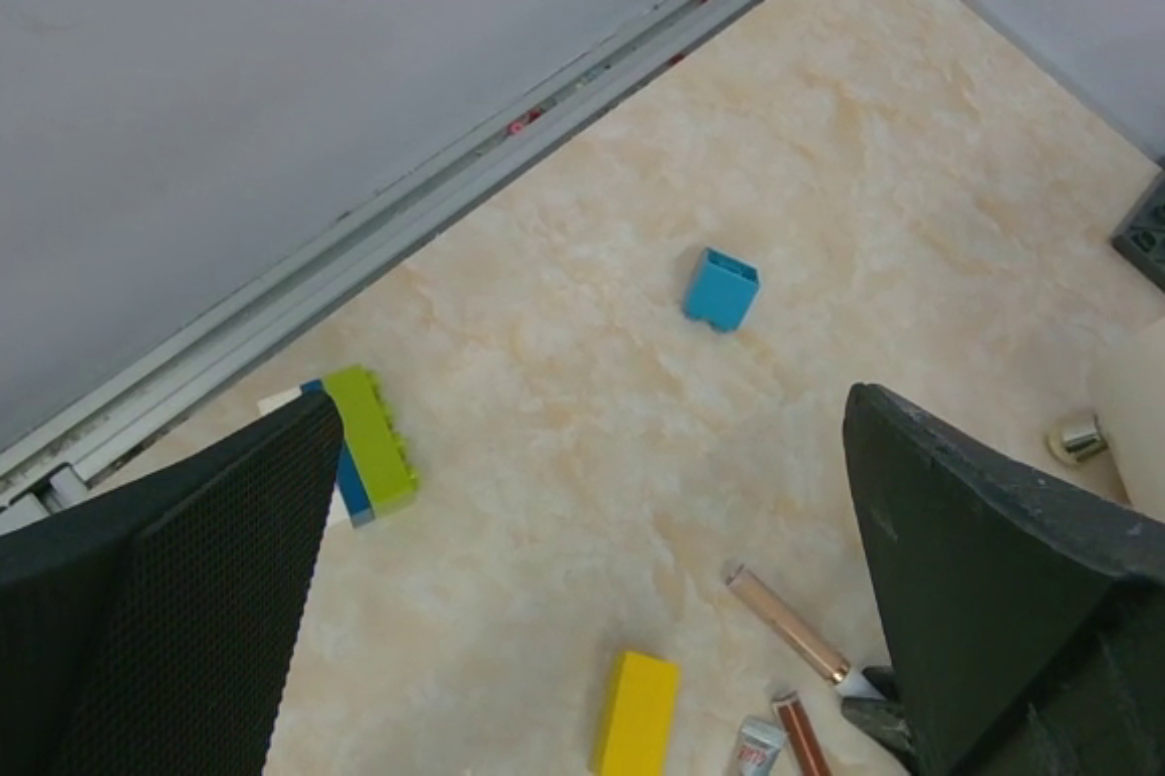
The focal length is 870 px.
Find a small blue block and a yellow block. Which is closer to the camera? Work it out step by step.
Small blue block: pixel (723, 284), depth ≈ 45.4 cm
Yellow block: pixel (644, 674), depth ≈ 37.0 cm
Compare the depths: 37.0 < 45.4
Answer: yellow block
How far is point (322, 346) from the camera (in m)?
0.429
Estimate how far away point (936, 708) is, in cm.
10.8
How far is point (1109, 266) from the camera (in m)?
0.544
